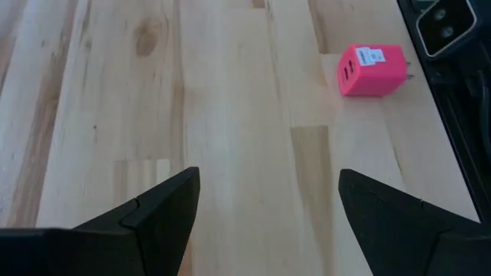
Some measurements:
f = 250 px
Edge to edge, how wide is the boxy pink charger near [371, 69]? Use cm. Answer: 5.3 cm
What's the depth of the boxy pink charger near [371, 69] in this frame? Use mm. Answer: 186 mm
